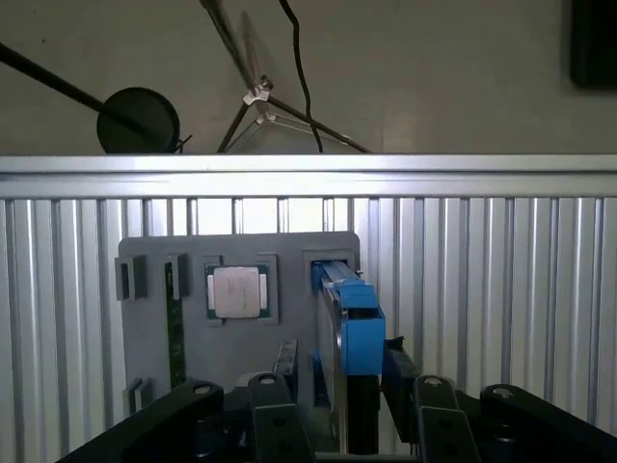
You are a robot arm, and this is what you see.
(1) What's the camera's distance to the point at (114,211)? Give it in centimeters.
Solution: I'd estimate 33.4cm.
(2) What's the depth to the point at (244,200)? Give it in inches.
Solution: I'd estimate 13.4in.
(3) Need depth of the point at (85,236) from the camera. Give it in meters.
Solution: Close to 0.333m.
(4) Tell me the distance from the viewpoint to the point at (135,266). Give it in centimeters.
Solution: It's roughly 31.1cm from the lens.
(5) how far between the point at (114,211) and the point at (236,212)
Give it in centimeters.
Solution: ~10.7cm
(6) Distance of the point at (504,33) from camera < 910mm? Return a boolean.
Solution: false
